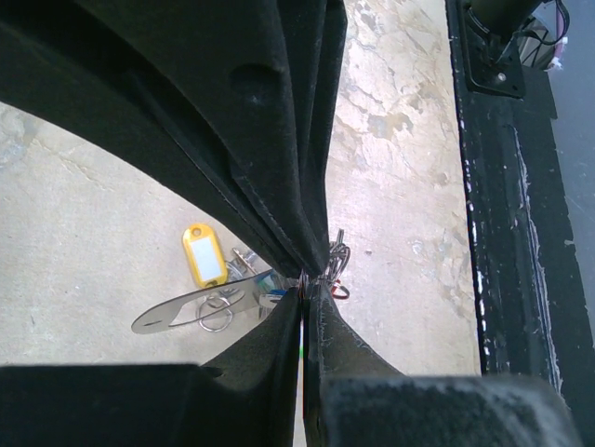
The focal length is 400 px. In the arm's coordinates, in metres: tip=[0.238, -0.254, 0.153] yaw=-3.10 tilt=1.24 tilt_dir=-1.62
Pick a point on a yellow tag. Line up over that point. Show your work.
Yellow tag: pixel (200, 241)
Going straight down, the gripper lands at: (266, 336)
Gap right in the image ≈ -0.050 m
Gap up in the image ≈ 0.063 m
Image right, in the arm's axes = (cos(yaw), sin(yaw)) = (cos(-3.10), sin(-3.10)) = (-0.999, -0.042)
Image up, in the arm's axes = (-sin(yaw), cos(yaw)) = (0.042, -0.999)
Move = gap right * image right + gap up * image up = -0.050 * (-0.999, -0.042) + 0.063 * (0.042, -0.999) = (0.053, -0.061) m
New position = tip + move = (0.238, -0.254) + (0.053, -0.061) = (0.291, -0.315) m
Distance to move = sqrt(0.053^2 + (-0.061)^2) = 0.081 m
Lined up before the move (within 0.02 m)? 0.081 >= 0.02, so no
